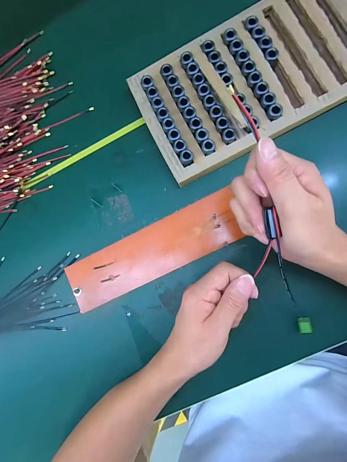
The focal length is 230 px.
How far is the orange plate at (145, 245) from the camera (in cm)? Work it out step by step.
Opposite edges: (72, 293), (232, 213)
Actual size ≈ 25.1 cm
Size in pixels = √((232 - 72)² + (293 - 213)²) = 179 px
Depth = focal length · actual size / size in pixels = 230 · 25.1 / 179 = 32.3 cm
